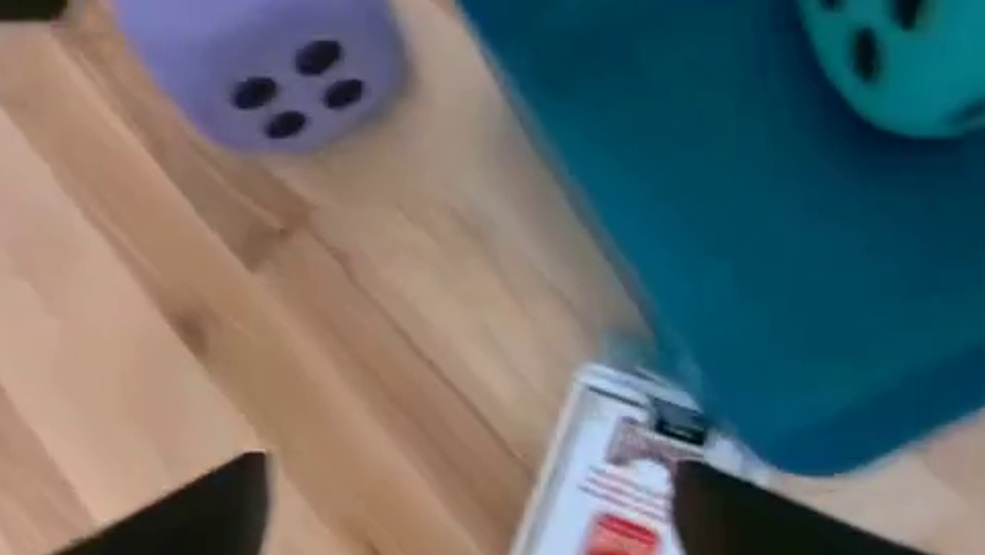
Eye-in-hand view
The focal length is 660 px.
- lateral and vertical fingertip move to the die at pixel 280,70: Left: 5.4 cm and up: 7.2 cm.
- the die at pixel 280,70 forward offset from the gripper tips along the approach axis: 14.3 cm.
